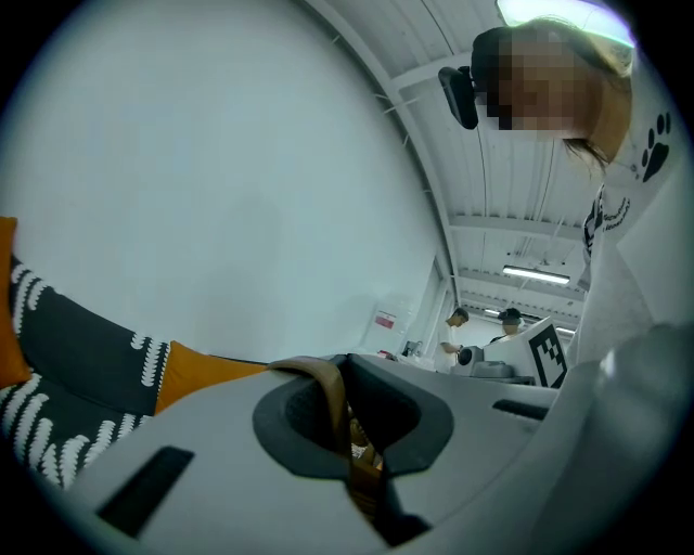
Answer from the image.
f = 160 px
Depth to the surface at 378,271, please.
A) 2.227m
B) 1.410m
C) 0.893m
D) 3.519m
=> B) 1.410m
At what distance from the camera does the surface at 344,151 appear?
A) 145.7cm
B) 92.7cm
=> B) 92.7cm
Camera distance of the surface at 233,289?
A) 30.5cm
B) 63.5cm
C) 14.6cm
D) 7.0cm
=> B) 63.5cm
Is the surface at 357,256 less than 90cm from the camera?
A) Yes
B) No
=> B) No
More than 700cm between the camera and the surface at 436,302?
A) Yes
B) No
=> B) No
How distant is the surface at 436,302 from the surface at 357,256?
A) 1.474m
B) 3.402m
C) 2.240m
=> B) 3.402m
